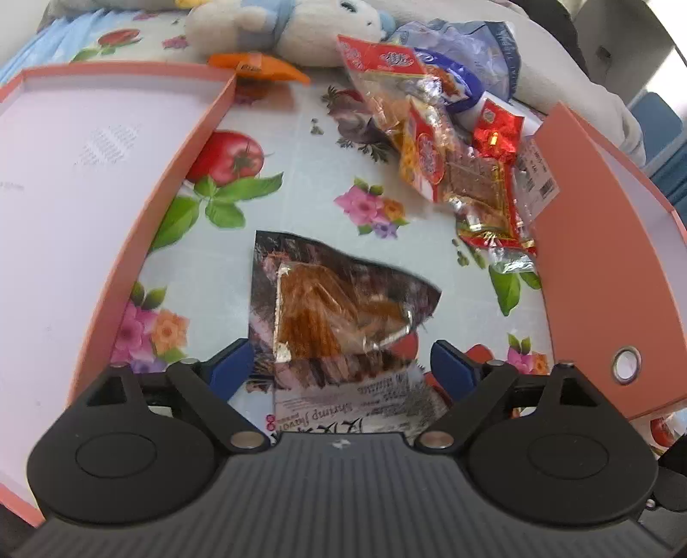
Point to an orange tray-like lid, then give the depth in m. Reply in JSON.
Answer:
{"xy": [86, 214], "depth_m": 0.163}

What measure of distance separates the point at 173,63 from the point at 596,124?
0.835 m

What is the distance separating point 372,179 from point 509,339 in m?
0.167

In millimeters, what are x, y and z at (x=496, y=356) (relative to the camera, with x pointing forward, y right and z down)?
(205, 109, 61)

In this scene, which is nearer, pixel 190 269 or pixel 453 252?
pixel 190 269

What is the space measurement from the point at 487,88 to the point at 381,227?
0.917ft

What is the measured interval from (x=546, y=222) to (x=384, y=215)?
0.165 metres

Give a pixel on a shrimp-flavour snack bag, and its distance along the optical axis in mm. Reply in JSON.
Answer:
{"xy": [338, 317], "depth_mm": 144}

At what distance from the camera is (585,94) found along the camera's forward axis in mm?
521

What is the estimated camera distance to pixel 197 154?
0.691 ft

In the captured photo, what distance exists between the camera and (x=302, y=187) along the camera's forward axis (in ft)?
0.749

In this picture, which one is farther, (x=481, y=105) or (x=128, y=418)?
(x=481, y=105)

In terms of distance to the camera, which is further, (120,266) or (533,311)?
(533,311)

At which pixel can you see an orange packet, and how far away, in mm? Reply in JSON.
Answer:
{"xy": [257, 71], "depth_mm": 239}

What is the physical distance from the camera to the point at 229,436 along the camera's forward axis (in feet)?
0.195

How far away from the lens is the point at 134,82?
227mm

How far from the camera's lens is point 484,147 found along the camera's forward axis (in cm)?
30.8

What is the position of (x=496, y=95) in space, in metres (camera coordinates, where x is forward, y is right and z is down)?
(0.344, 0.202, -0.230)

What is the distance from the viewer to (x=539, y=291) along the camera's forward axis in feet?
0.829

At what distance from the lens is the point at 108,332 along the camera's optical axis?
127mm

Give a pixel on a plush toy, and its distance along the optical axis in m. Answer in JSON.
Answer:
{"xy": [279, 30], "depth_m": 0.267}
